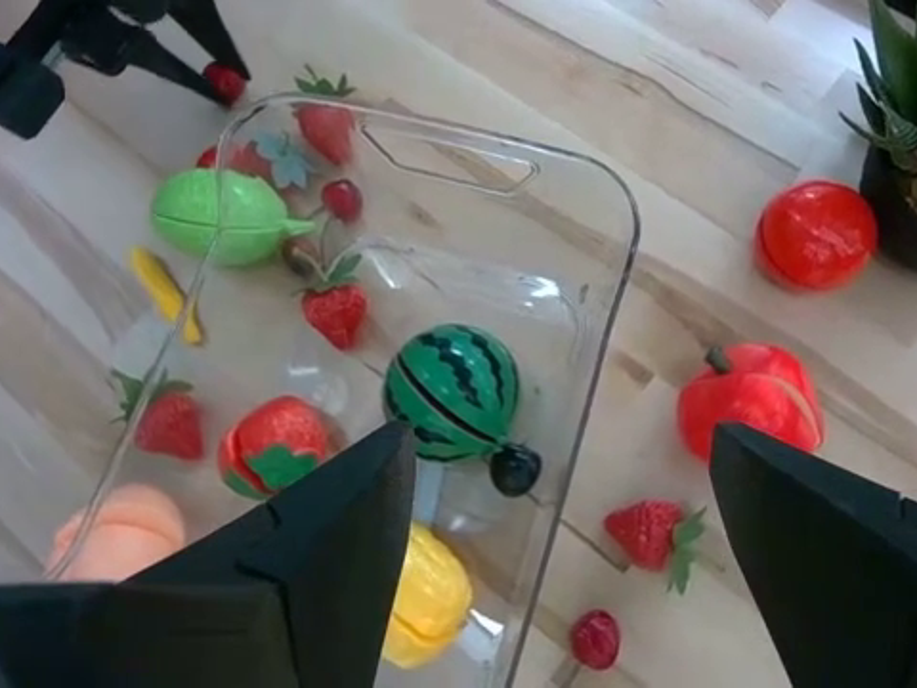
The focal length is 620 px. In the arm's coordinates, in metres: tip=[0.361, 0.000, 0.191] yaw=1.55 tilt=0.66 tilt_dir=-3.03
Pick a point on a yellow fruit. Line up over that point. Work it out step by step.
Yellow fruit: pixel (432, 604)
Spot straight below the gripper: (584, 500)
Gap right in the picture ~ -0.061 m
Gap up in the picture ~ -0.043 m
Picture right, in the arm's axes = (cos(yaw), sin(yaw)) = (cos(1.55), sin(1.55)) = (0.021, 1.000)
Picture up, in the arm's axes = (-sin(yaw), cos(yaw)) = (-1.000, 0.021)
Move = gap right * picture right + gap up * picture up = -0.061 * (0.021, 1.000) + (-0.043) * (-1.000, 0.021) = (0.042, -0.062) m
Target = tip + move = (0.361, 0.000) + (0.042, -0.062) = (0.403, -0.062) m
Distance to move = sqrt(0.042**2 + (-0.062)**2) = 0.075 m
Already lined up (within 0.02 m)? 0.075 >= 0.02, so no
